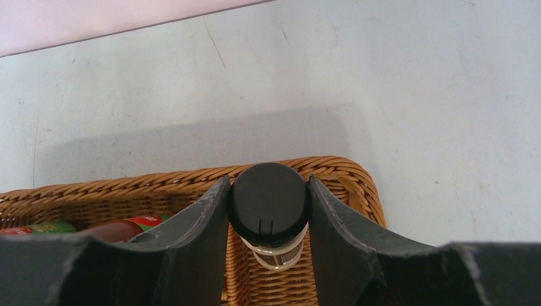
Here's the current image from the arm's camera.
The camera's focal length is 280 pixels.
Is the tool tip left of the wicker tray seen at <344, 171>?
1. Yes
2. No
1.
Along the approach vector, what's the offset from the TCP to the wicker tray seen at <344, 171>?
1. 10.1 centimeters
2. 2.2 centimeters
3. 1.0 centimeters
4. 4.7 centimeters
4.
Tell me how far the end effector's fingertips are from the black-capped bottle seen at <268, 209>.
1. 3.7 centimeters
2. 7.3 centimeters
1.
